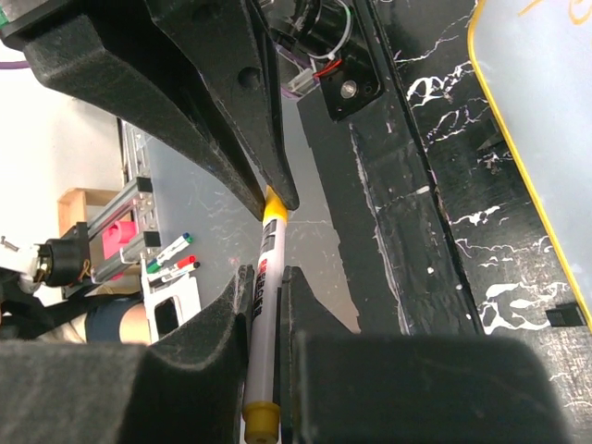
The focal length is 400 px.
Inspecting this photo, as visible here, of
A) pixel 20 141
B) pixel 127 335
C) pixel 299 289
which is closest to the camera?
pixel 299 289

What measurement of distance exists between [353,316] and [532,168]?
0.228 meters

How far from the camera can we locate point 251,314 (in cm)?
10.4

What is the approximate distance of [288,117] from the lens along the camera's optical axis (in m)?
0.516

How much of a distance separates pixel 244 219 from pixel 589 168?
415 millimetres

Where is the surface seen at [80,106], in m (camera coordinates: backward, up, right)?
(-2.370, 0.688, -1.292)

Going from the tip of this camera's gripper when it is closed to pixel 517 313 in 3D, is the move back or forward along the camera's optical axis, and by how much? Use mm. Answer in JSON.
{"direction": "forward", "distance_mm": 177}

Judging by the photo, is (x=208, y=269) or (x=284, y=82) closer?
(x=284, y=82)

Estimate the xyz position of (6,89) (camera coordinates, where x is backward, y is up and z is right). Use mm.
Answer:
(-2111, 711, -1554)

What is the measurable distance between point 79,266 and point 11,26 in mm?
905

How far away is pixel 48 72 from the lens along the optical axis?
0.100m

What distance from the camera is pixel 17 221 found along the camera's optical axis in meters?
1.938

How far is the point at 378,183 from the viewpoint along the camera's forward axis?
1.388ft

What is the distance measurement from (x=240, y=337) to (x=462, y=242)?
32.2 cm

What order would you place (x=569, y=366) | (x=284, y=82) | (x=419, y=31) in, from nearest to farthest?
(x=569, y=366) → (x=419, y=31) → (x=284, y=82)

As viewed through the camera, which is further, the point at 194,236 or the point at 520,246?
the point at 194,236

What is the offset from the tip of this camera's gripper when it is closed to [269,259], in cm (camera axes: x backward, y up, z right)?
(-0.5, 0.5, 0.0)

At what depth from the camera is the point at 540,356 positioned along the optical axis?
0.314 meters

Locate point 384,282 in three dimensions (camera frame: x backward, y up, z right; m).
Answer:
(-0.412, -0.062, 0.090)

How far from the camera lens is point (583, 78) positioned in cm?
21.8

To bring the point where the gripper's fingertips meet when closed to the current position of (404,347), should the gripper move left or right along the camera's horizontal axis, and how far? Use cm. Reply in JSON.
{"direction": "right", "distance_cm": 1.9}

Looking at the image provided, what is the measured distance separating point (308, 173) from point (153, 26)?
1.231 feet

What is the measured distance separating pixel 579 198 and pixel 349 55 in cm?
28.6

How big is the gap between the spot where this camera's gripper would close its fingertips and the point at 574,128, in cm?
20.8

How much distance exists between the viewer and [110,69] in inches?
4.17

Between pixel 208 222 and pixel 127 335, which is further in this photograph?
pixel 127 335

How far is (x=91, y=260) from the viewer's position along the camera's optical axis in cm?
90.3
